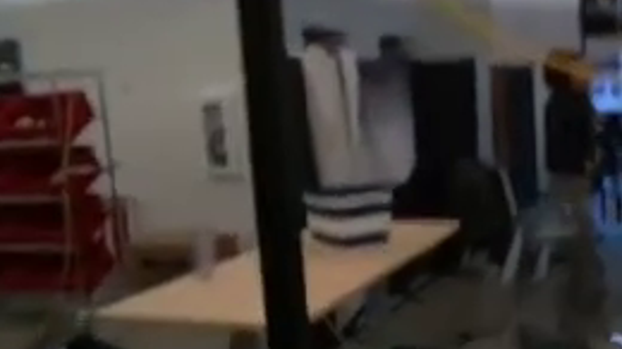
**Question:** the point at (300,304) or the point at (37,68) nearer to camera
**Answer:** point at (300,304)

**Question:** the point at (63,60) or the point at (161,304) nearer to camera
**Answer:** point at (161,304)

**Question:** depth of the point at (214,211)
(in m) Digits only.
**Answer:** 5.7

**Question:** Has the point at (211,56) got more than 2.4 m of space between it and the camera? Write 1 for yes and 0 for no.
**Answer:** 1

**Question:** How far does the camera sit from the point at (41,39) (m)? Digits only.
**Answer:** 6.0

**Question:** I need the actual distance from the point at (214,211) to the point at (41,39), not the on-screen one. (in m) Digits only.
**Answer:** 1.7

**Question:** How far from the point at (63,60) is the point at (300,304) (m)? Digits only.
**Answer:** 5.5

